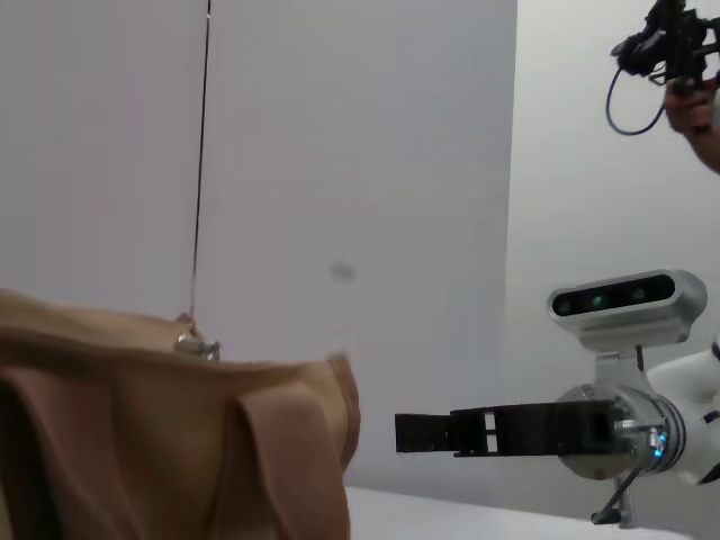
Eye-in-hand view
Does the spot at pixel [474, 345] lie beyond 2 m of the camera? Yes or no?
no

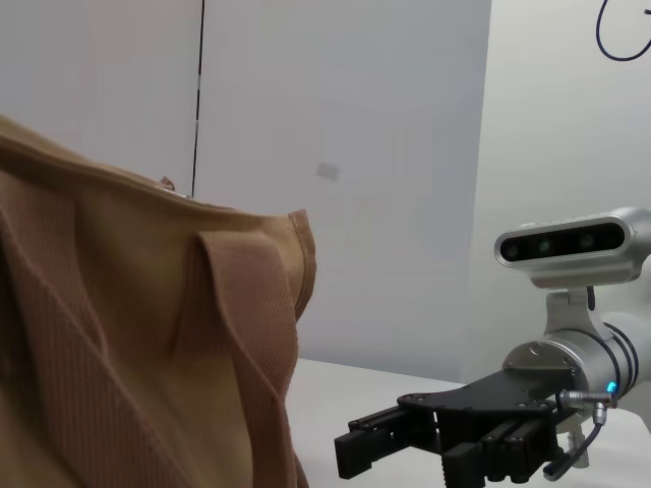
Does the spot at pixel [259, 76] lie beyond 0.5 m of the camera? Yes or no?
yes

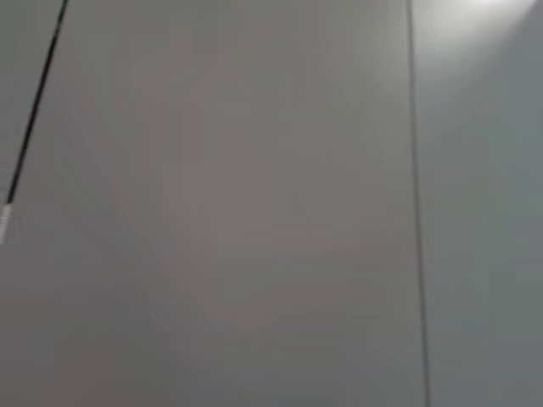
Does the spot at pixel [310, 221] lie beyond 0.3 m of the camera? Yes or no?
yes

